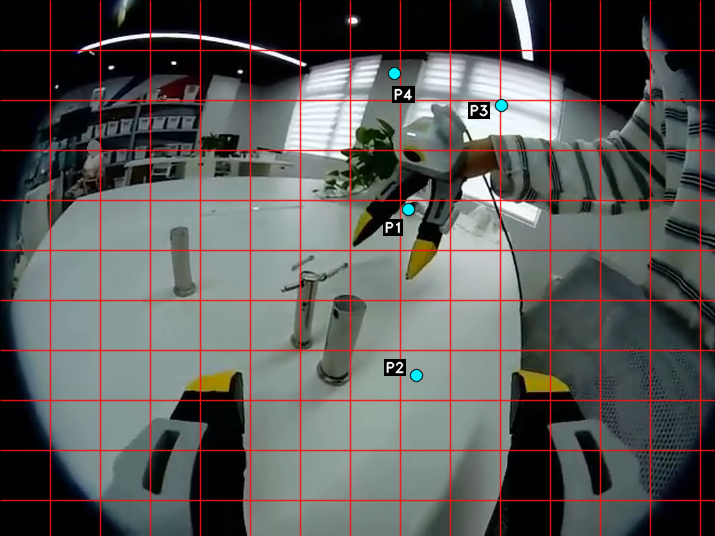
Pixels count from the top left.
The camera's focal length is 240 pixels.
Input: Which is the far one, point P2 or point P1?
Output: point P1
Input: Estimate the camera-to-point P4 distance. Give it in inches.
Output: 88.6
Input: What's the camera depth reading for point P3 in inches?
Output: 68.8
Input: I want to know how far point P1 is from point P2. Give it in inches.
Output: 34.8
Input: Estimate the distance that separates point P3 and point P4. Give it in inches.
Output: 56.8
